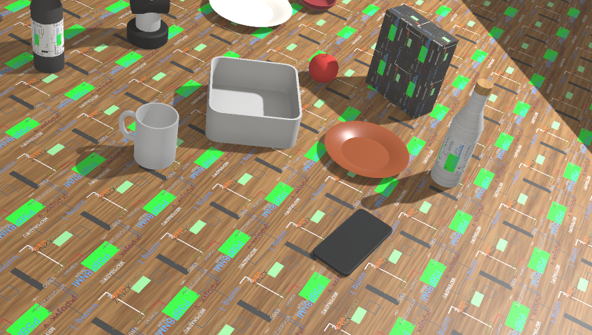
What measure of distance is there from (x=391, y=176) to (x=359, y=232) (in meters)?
0.171

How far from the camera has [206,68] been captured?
158.7cm

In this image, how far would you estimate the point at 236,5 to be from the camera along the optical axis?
1.808 m

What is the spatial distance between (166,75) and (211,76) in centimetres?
14.7

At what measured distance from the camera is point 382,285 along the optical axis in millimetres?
1211

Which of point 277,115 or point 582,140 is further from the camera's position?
point 582,140

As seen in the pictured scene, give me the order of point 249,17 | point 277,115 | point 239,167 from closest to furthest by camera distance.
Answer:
point 239,167
point 277,115
point 249,17

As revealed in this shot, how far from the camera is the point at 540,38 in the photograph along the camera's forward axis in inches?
77.97

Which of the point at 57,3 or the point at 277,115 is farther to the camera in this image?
the point at 277,115

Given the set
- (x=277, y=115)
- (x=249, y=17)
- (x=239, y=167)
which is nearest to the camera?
(x=239, y=167)

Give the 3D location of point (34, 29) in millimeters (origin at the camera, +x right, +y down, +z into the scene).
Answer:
(-509, -268, 1413)

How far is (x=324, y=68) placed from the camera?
1584 millimetres

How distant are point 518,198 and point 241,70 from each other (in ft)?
2.040

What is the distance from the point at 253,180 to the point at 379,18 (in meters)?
0.752

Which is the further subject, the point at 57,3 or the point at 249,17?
the point at 249,17

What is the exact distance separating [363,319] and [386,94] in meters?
0.628

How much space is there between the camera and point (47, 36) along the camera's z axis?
141.7 cm

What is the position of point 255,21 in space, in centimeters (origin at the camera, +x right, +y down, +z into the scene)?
(-9.8, -35.6, 176.7)

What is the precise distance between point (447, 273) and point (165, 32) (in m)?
0.811

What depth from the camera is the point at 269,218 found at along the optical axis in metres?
1.279

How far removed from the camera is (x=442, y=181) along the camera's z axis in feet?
4.679

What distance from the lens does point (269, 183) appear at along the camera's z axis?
134.8 centimetres

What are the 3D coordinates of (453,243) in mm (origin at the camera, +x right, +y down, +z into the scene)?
(286, 137, 1317)
